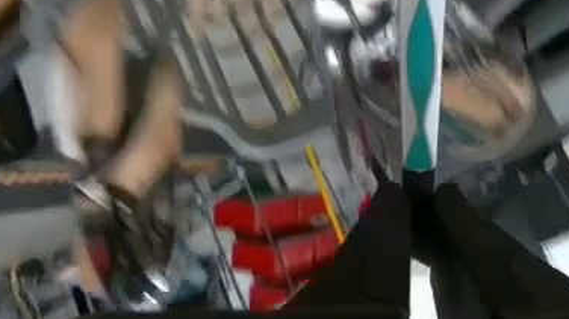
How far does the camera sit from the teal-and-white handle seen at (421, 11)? 0.3 ft
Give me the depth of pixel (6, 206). 8.9 ft
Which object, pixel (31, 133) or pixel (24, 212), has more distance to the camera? Pixel (24, 212)
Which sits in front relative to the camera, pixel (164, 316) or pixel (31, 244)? Pixel (164, 316)
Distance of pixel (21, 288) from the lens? 12.6 ft
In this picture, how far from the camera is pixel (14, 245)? 10.9 ft
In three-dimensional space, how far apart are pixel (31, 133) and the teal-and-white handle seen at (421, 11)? 1.3 ft
